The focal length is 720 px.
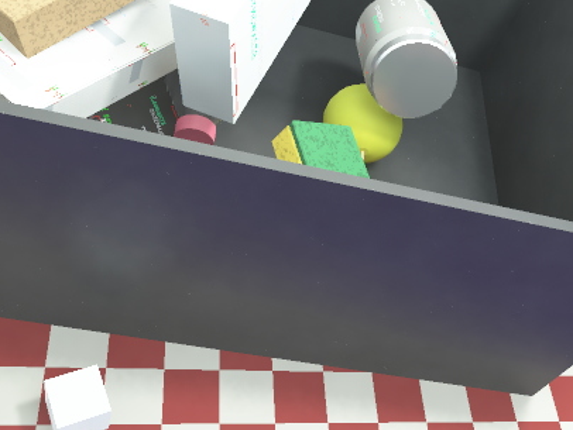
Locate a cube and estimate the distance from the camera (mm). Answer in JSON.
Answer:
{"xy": [76, 405], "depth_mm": 475}

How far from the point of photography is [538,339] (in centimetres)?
50.9

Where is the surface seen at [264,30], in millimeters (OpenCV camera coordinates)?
(-14, -124, 480)

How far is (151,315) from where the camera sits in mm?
514

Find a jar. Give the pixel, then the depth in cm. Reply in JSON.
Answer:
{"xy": [405, 55], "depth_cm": 57.3}

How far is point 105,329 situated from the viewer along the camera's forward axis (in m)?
0.54

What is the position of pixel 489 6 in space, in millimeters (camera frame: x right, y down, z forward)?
(216, -223, 744)

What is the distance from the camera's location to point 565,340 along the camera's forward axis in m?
0.51

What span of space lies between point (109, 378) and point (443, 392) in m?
0.26

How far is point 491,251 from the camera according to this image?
1.390 ft

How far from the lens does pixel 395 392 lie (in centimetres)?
56.5

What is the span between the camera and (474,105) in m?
0.78

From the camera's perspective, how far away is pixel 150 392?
0.52 meters
